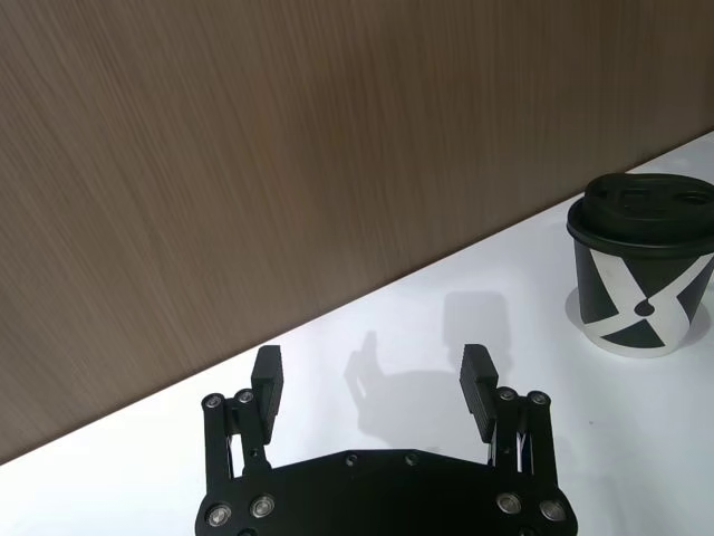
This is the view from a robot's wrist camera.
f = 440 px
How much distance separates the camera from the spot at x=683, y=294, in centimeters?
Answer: 26.5 cm
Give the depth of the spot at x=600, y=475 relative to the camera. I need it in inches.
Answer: 8.7 in
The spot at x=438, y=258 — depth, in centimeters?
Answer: 47.0 cm
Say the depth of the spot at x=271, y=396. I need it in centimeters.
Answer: 15.2 cm
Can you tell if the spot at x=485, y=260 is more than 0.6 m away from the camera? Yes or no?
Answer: no
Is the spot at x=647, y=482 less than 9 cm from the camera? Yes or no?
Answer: no
